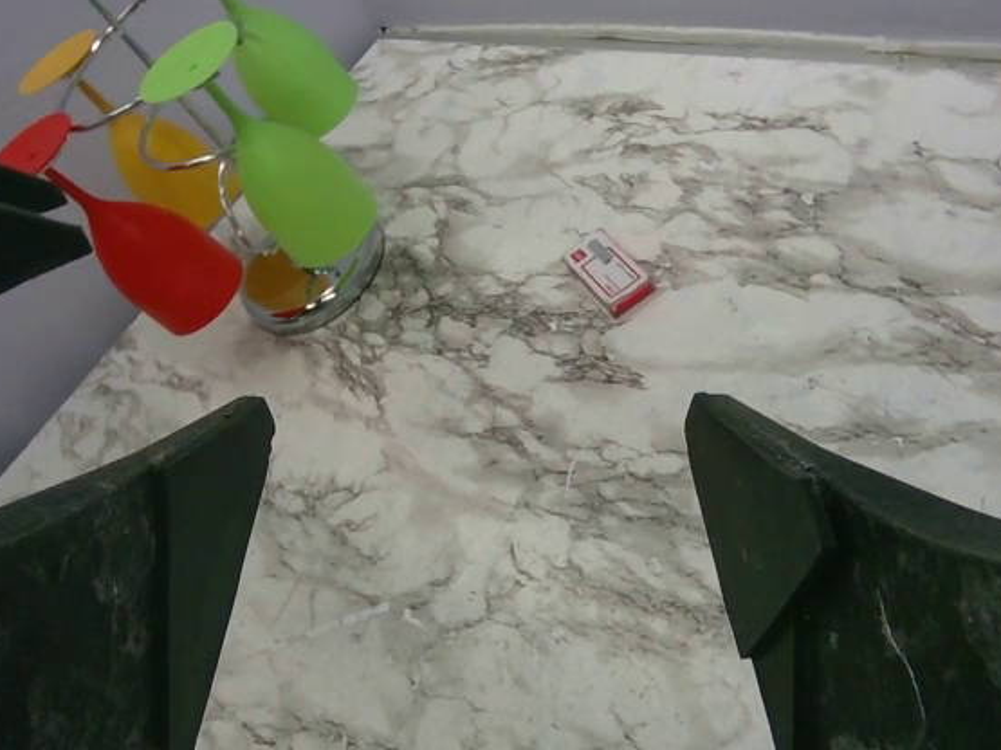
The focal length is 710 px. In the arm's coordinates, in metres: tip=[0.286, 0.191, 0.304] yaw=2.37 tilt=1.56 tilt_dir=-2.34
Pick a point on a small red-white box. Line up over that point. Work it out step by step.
Small red-white box: at (605, 267)
Going straight down, the gripper lands at: (703, 685)
Gap right in the image ≈ -0.019 m
Gap up in the image ≈ 0.277 m
Image right, in the arm's axes = (cos(yaw), sin(yaw)) = (cos(2.37), sin(2.37)) = (-0.717, 0.697)
Image up, in the arm's axes = (-sin(yaw), cos(yaw)) = (-0.697, -0.717)
Move = gap right * image right + gap up * image up = -0.019 * (-0.717, 0.697) + 0.277 * (-0.697, -0.717) = (-0.179, -0.212) m
Goal = tip + move = (0.286, 0.191) + (-0.179, -0.212) = (0.107, -0.021) m
Distance to move = sqrt((-0.179)^2 + (-0.212)^2) = 0.277 m
Lined up already (within 0.02 m)? 0.277 >= 0.02, so no
